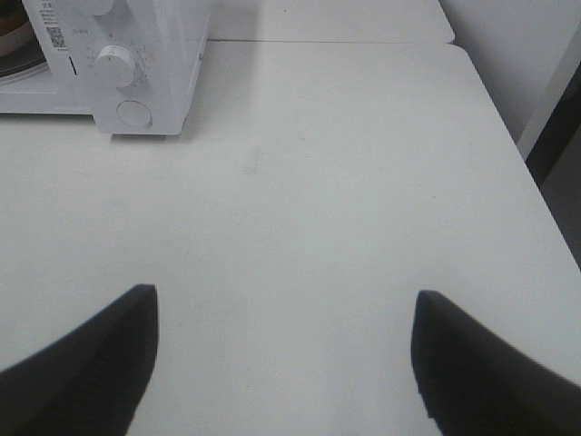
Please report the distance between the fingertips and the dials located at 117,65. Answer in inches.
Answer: 15.5
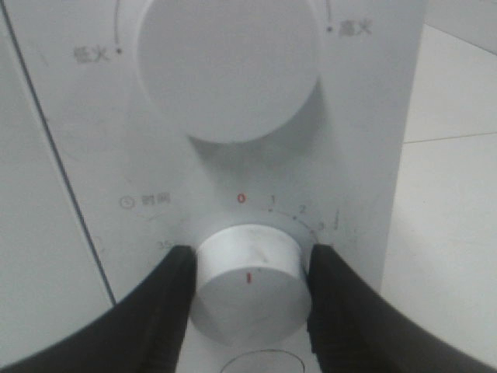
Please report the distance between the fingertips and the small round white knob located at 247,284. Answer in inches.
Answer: 0.5
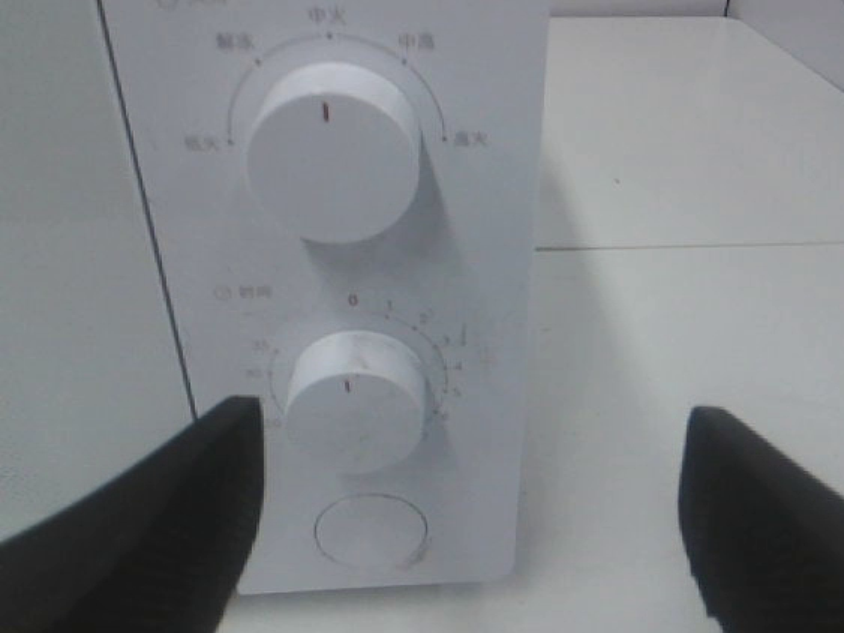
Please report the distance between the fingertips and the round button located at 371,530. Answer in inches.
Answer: 5.3
